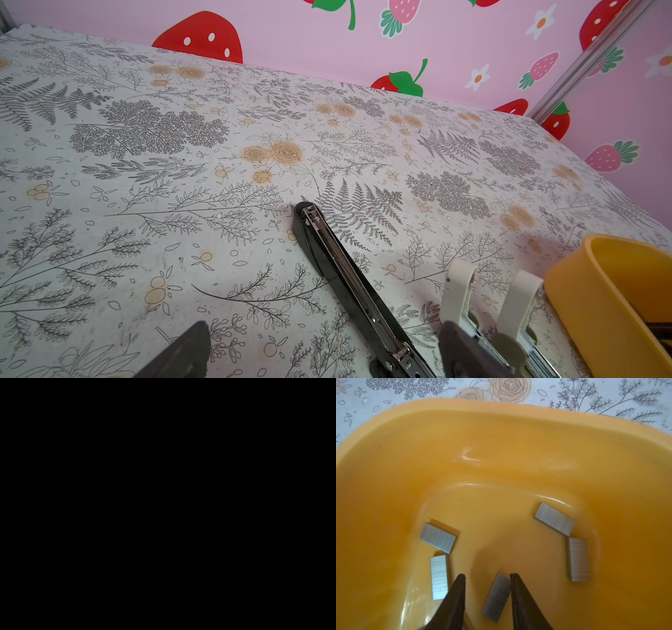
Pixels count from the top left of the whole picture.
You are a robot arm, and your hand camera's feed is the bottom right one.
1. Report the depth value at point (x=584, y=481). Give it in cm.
9.4cm.
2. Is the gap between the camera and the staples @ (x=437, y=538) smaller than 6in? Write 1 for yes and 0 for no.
1
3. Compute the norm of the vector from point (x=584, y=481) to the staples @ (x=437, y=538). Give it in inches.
Estimated: 4.1in.
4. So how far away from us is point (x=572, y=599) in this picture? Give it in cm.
The camera is 11.0cm from point (x=572, y=599).
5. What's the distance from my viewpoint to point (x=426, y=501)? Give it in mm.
I'd say 109mm.
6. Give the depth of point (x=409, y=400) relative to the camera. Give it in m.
It's 0.131m away.
